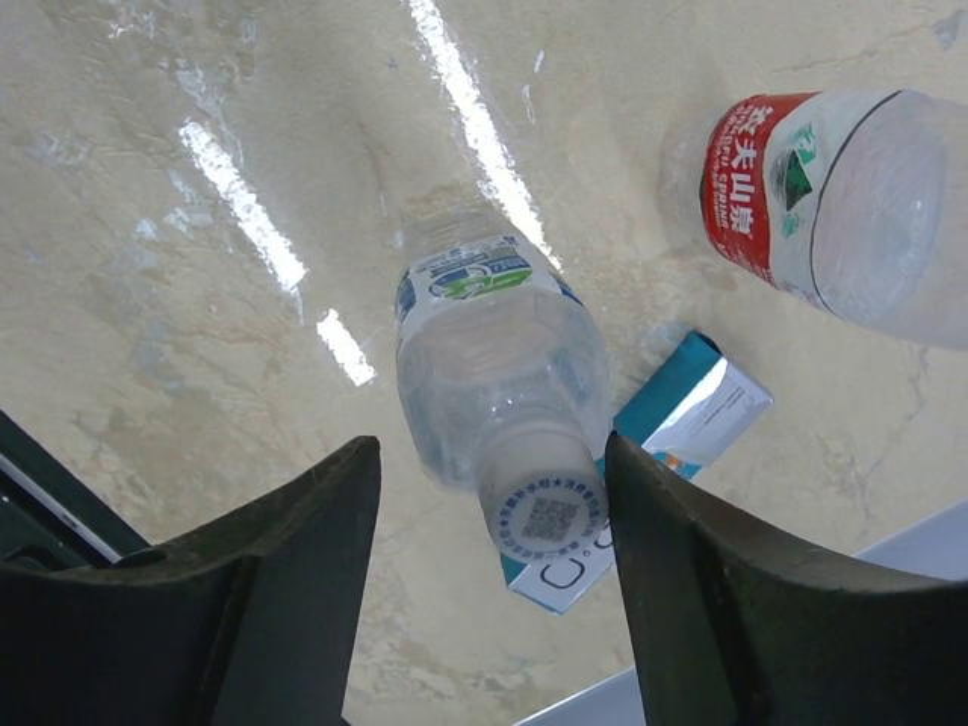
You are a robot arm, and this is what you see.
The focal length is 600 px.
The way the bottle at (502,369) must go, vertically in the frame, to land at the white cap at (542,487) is down.
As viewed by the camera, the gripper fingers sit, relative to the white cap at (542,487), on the left.
